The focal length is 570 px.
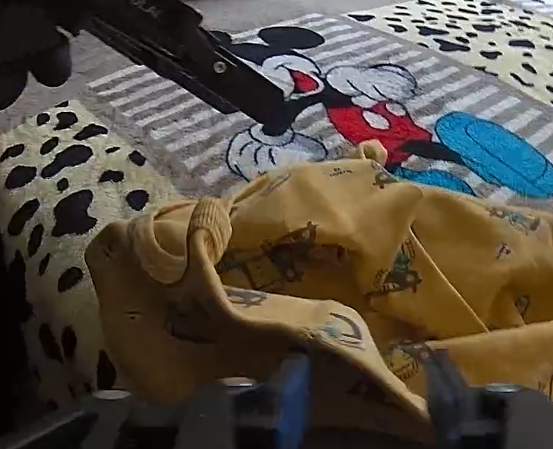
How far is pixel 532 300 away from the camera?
0.253 meters

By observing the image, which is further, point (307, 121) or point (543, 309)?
point (307, 121)

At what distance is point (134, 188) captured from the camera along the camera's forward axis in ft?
1.187

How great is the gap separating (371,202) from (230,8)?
0.472m

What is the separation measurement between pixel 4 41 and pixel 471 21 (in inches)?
22.62

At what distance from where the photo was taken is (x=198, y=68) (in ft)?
0.717

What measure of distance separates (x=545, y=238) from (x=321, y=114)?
0.219 metres

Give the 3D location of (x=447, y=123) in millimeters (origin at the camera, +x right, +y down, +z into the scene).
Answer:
(132, -80, 429)

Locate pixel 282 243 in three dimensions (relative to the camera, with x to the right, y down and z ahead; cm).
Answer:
(0.2, 0.8, 23.3)

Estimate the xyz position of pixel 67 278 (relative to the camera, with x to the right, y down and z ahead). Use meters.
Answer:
(-0.123, 0.031, 0.320)

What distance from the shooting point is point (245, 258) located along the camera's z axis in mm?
231

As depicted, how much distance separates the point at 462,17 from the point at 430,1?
69mm

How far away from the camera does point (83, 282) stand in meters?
0.313

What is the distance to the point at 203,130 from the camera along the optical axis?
411mm

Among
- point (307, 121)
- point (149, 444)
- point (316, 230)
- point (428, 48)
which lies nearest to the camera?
point (149, 444)

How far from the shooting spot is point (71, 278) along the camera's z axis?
318mm

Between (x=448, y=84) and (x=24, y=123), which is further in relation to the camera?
(x=448, y=84)

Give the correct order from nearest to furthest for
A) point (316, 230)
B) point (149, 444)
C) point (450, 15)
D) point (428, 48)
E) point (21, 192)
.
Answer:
point (149, 444), point (316, 230), point (21, 192), point (428, 48), point (450, 15)

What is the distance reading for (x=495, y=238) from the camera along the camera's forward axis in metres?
0.258

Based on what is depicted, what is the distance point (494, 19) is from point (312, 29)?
0.256 metres

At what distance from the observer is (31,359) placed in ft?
1.065

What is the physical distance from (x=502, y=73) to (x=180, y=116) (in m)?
0.309

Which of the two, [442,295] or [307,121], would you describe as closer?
[442,295]
